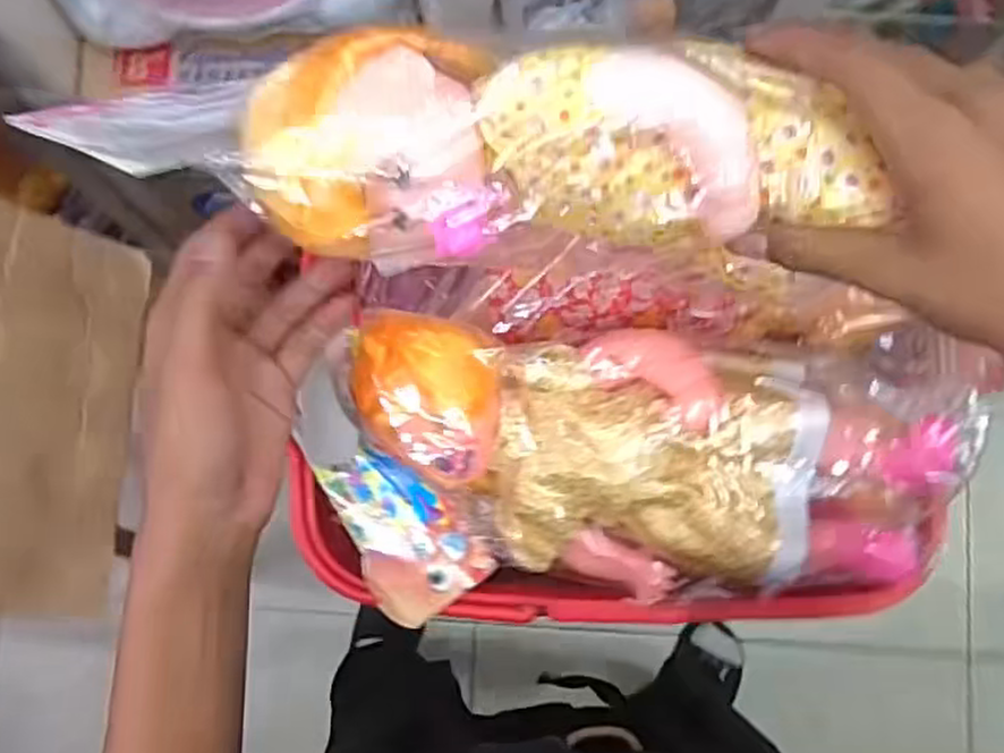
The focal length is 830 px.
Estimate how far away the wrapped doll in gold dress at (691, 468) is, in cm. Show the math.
Edges: (314, 468), (945, 518)
Real size: about 35.0 cm
Size in pixels = sqrt((945 - 314)^2 + (518 - 468)^2) = 633 px
Distance from the camera = focal length * real size / size in pixels = 830 * 35.0 / 633 = 45.9 cm
